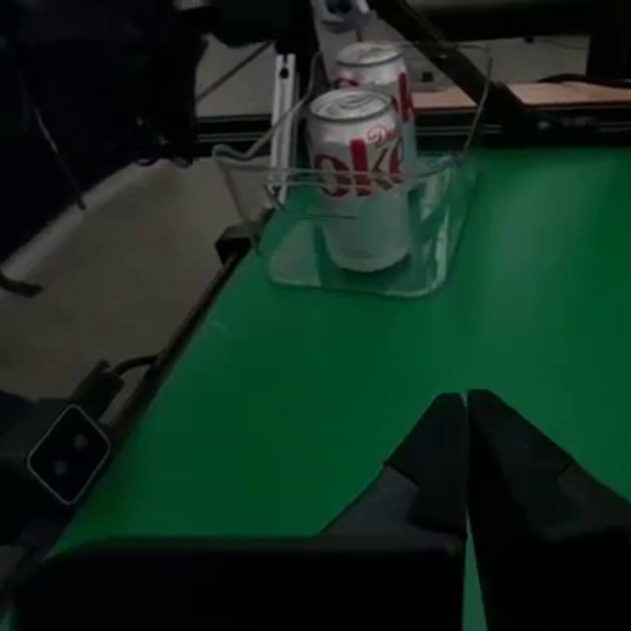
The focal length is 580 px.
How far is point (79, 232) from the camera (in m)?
2.430
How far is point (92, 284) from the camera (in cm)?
210.2
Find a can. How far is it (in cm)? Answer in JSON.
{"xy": [351, 121], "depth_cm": 36.5}
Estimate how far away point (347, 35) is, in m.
0.554
